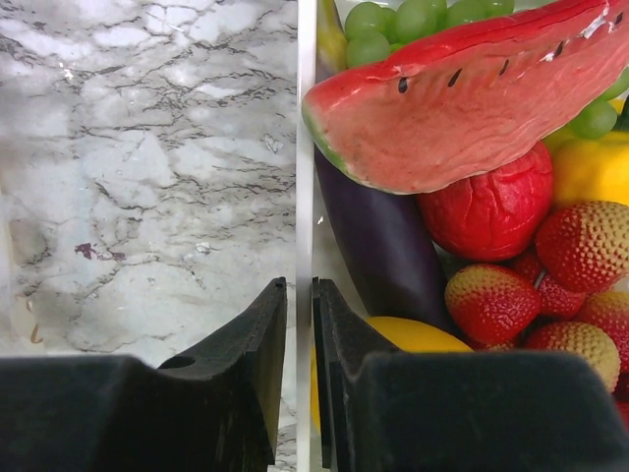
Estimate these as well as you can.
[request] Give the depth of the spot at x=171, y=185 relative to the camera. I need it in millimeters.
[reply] 203
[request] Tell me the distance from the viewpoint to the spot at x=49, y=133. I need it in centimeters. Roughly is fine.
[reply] 19
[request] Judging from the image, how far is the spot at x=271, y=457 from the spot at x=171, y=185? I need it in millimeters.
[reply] 146
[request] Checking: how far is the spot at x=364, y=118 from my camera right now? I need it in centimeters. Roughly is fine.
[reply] 11
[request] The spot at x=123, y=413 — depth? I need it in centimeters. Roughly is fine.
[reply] 4
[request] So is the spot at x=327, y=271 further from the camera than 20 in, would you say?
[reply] no
